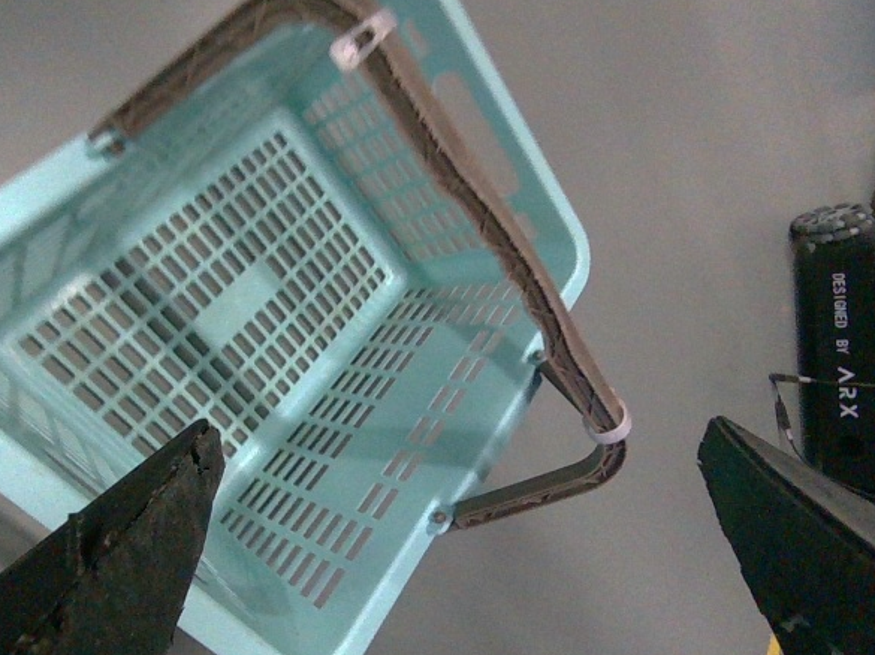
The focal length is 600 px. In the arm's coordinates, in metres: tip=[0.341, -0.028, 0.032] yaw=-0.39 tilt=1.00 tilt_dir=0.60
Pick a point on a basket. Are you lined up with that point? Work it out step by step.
Basket: at (552, 241)
Spot straight below the gripper: (59, 457)
Gap right in the image: about 0.317 m
Gap up in the image: about 0.183 m
Image right, in the arm's axes = (cos(yaw), sin(yaw)) = (cos(-0.39), sin(-0.39)) = (0.925, -0.380)
Image up, in the arm's axes = (-sin(yaw), cos(yaw)) = (0.380, 0.925)
Move = gap right * image right + gap up * image up = 0.317 * (0.925, -0.380) + 0.183 * (0.380, 0.925) = (0.363, 0.049) m
Target = tip + move = (0.341, -0.028) + (0.363, 0.049) = (0.704, 0.021) m
Length of the move = sqrt(0.363^2 + 0.049^2) = 0.366 m
Lined up (within 0.02 m)? 0.366 >= 0.02, so no
